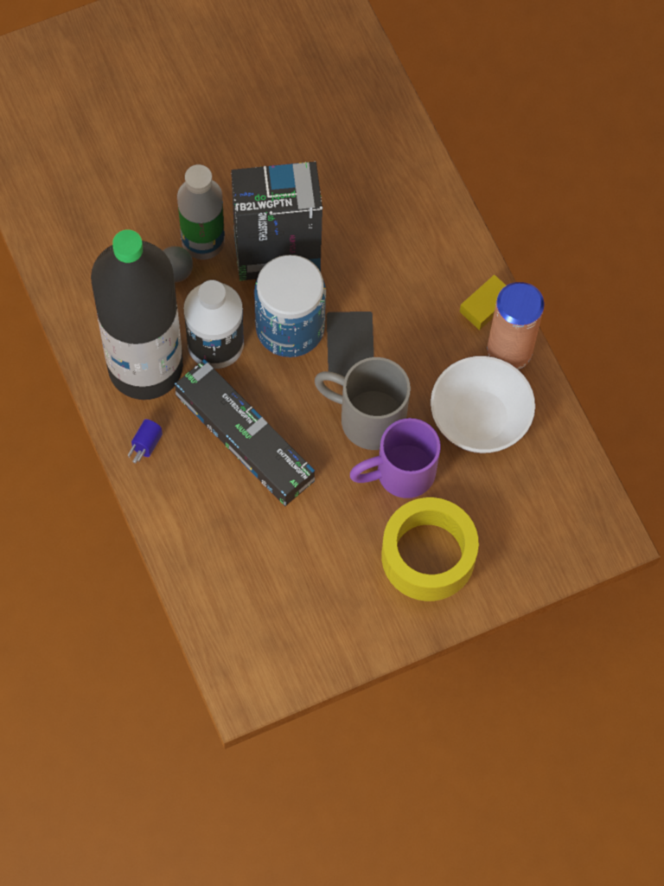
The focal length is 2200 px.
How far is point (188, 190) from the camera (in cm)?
249.0
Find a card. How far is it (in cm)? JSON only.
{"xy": [348, 339], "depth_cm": 257.5}
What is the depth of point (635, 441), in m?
3.269
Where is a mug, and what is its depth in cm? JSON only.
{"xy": [404, 459], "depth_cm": 251.6}
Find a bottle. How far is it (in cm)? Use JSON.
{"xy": [137, 317], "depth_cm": 233.5}
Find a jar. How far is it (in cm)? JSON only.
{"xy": [290, 305], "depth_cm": 246.1}
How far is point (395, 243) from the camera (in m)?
2.624
